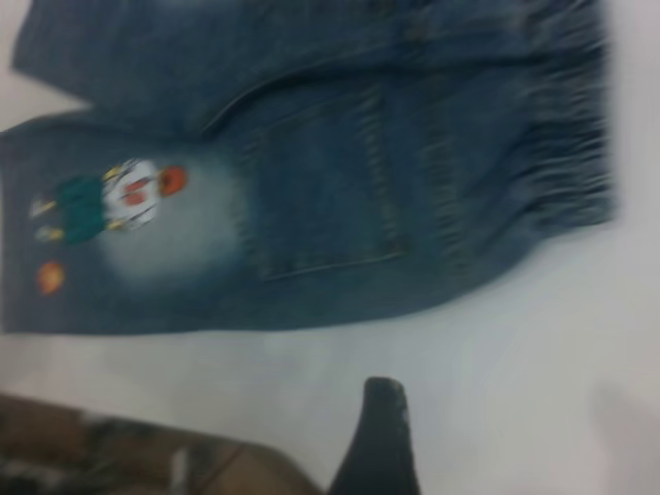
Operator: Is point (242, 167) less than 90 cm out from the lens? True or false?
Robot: True
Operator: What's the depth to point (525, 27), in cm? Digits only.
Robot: 39.8
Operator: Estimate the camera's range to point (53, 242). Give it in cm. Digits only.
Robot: 56.8
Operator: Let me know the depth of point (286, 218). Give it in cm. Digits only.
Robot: 45.4
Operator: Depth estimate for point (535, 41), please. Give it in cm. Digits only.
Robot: 39.6
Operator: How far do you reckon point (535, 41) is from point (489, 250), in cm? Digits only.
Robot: 13.5
